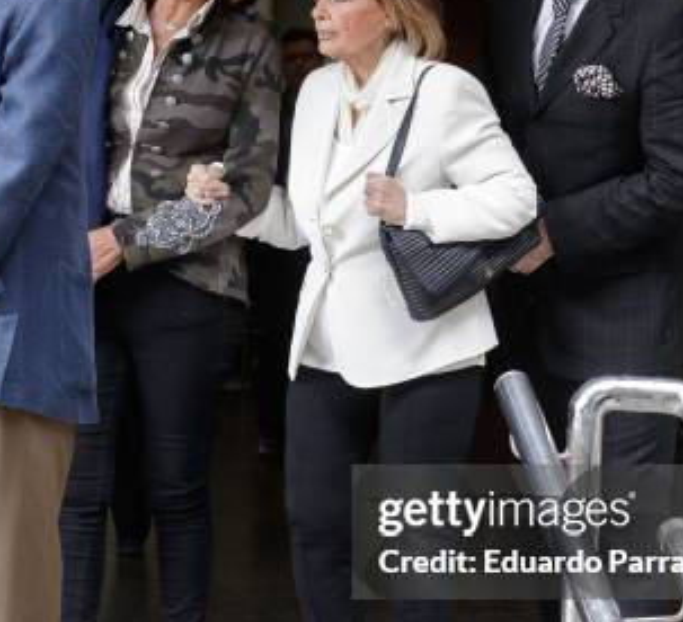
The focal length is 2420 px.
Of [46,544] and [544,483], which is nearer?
[544,483]

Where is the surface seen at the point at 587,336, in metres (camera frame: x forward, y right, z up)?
(4.72, 0.48, -0.05)

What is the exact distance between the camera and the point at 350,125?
15.0 ft

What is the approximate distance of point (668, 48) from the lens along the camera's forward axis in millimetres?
4556

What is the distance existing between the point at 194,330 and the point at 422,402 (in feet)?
1.52

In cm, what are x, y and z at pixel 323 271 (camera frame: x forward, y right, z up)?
(453, -3, 7)

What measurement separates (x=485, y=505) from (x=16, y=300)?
78 cm

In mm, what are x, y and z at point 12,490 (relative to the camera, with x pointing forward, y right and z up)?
(3570, -488, -266)

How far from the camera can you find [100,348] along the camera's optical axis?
4620mm

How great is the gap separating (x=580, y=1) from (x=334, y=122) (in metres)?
0.54

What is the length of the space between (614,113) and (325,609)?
1.09 metres

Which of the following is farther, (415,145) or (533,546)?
(415,145)

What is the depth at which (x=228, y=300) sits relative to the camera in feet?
15.2

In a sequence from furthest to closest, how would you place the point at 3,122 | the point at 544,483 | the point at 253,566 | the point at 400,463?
1. the point at 253,566
2. the point at 400,463
3. the point at 3,122
4. the point at 544,483

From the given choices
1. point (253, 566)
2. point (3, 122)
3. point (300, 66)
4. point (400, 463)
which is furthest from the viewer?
point (300, 66)

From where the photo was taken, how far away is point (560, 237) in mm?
4611

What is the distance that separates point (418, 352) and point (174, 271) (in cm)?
49

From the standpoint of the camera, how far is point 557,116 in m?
4.67

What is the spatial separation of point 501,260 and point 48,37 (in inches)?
47.0

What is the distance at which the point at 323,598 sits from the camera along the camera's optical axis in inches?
180

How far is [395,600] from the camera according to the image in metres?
4.42

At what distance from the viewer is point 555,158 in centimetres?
469

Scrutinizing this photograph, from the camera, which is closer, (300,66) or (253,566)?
(253,566)
